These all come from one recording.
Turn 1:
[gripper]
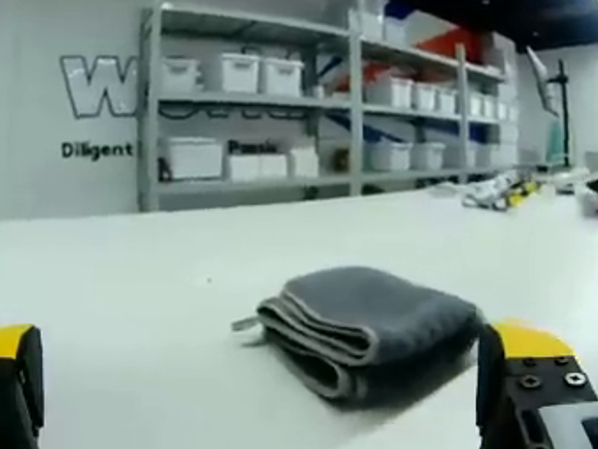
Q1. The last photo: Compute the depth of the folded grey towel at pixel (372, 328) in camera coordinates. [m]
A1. about 0.29 m

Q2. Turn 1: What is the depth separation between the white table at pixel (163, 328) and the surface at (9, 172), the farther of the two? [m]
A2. about 1.62 m

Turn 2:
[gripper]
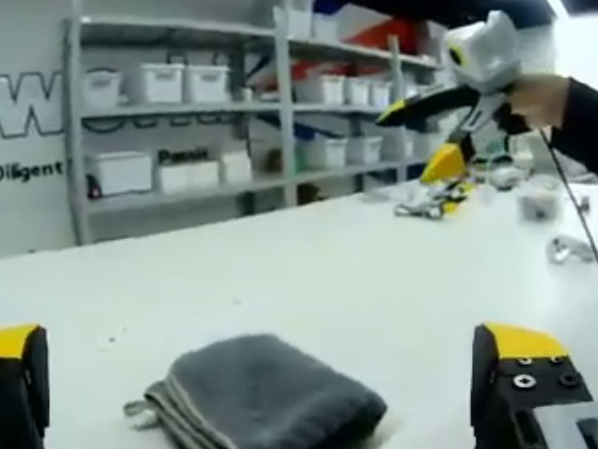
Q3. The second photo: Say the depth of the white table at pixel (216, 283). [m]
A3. about 0.74 m

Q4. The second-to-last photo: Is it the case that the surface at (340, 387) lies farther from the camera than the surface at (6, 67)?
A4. nope

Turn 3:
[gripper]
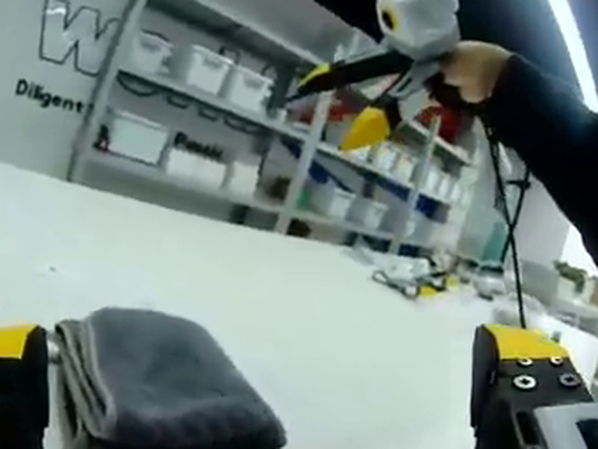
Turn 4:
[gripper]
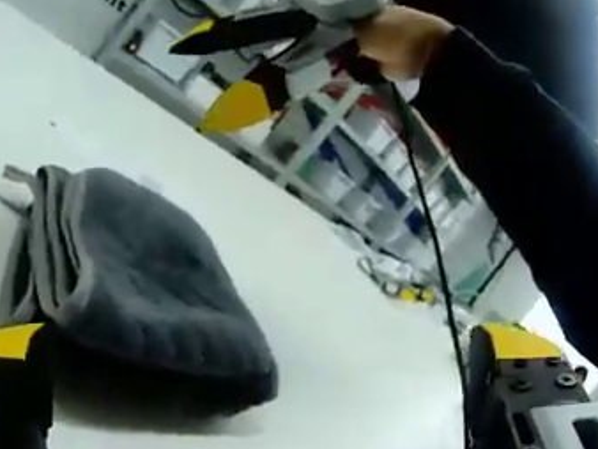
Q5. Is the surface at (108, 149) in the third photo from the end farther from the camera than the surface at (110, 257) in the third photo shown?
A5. yep

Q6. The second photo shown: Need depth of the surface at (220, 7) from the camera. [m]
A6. about 2.92 m

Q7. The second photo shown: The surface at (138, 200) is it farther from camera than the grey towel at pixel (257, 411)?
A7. yep

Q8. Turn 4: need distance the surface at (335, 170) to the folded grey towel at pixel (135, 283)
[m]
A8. about 3.17 m

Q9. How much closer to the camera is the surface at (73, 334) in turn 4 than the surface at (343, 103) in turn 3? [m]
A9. 3.48 m

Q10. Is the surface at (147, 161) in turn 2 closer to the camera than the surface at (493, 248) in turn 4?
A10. nope

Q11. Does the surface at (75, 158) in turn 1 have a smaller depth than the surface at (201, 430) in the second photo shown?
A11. nope

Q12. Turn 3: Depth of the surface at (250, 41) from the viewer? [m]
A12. about 2.56 m

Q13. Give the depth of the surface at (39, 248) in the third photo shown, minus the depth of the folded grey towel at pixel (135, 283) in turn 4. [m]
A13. 0.31 m

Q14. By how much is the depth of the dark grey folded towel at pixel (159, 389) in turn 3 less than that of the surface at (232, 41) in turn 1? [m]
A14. 2.48 m

